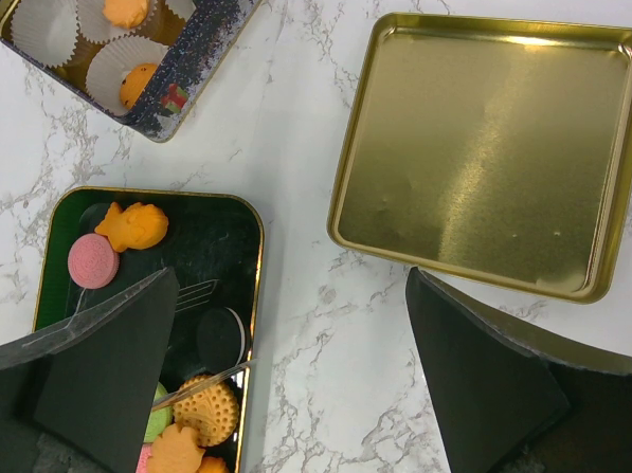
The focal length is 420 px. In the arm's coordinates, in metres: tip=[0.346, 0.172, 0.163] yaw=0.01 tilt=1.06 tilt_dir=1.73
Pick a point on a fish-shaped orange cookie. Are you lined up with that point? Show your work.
Fish-shaped orange cookie: at (138, 228)
Spot straight below the gripper: (342, 288)
Error right in the image ≈ -0.151 m
Error up in the image ≈ 0.046 m
Image right, in the arm's axes = (cos(yaw), sin(yaw)) = (cos(0.01), sin(0.01)) = (1.000, 0.010)
Image up, in the arm's axes = (-sin(yaw), cos(yaw)) = (-0.010, 1.000)
Move = error right × image right + error up × image up = -0.151 × (1.000, 0.010) + 0.046 × (-0.010, 1.000) = (-0.151, 0.044) m
Goal = tip + move = (0.346, 0.172) + (-0.151, 0.044) = (0.195, 0.216) m
Distance to move = √((-0.151)² + 0.044²) = 0.157 m
Lined up (within 0.02 m)? 0.157 ≥ 0.02, so no
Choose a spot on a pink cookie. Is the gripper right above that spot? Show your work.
Pink cookie: at (92, 259)
Spot straight below the gripper: (342, 288)
Error right in the image ≈ -0.199 m
Error up in the image ≈ 0.024 m
Image right, in the arm's axes = (cos(yaw), sin(yaw)) = (cos(0.01), sin(0.01)) = (1.000, 0.010)
Image up, in the arm's axes = (-sin(yaw), cos(yaw)) = (-0.010, 1.000)
Move = error right × image right + error up × image up = -0.199 × (1.000, 0.010) + 0.024 × (-0.010, 1.000) = (-0.199, 0.022) m
Goal = tip + move = (0.346, 0.172) + (-0.199, 0.022) = (0.147, 0.194) m
Distance to move = √((-0.199)² + 0.022²) = 0.200 m
Lined up (within 0.02 m)? 0.200 ≥ 0.02, so no
